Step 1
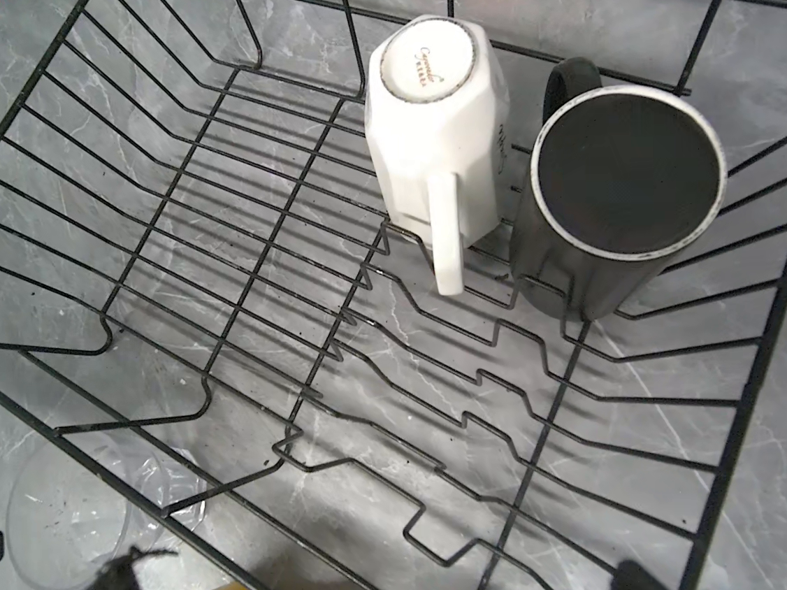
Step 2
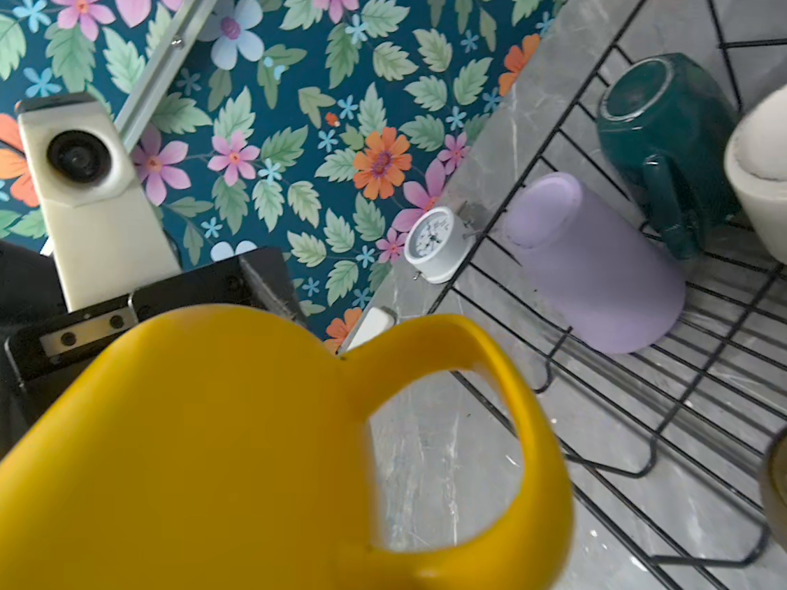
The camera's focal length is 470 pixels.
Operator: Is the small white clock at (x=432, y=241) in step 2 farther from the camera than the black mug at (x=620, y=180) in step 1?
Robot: Yes
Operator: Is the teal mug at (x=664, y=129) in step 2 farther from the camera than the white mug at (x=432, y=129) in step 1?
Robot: Yes
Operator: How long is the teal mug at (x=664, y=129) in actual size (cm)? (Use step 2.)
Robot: 12.5
